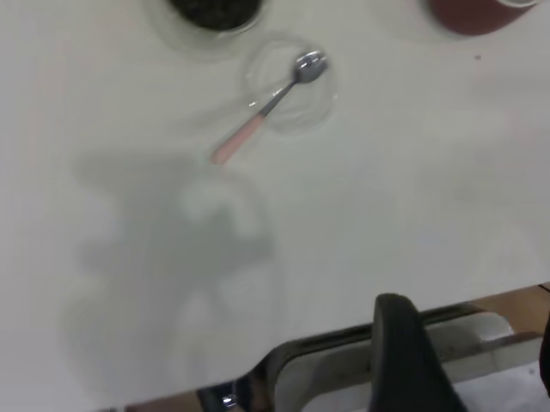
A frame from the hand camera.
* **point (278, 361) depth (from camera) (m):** 1.04
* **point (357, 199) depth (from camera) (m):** 0.51
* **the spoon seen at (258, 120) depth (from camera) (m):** 0.49
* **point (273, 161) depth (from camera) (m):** 0.49
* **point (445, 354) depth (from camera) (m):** 0.95
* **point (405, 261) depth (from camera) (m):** 0.53
